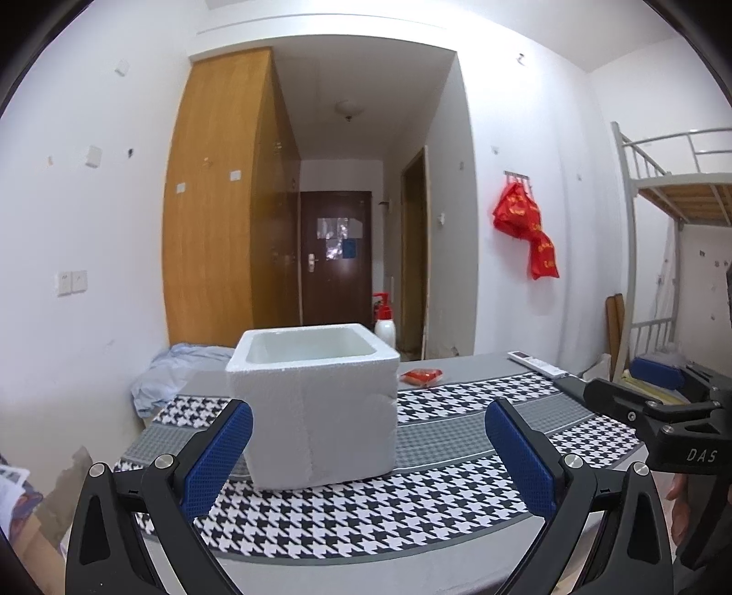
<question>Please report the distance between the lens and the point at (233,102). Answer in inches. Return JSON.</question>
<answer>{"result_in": 47.0}</answer>
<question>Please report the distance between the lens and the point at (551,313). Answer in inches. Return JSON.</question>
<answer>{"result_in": 64.3}</answer>
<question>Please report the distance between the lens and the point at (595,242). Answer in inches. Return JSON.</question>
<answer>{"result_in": 63.1}</answer>
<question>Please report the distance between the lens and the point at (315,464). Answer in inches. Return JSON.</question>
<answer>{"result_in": 11.1}</answer>
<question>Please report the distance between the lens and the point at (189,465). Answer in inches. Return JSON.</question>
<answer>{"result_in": 2.6}</answer>
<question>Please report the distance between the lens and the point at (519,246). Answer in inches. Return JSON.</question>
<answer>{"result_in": 59.2}</answer>
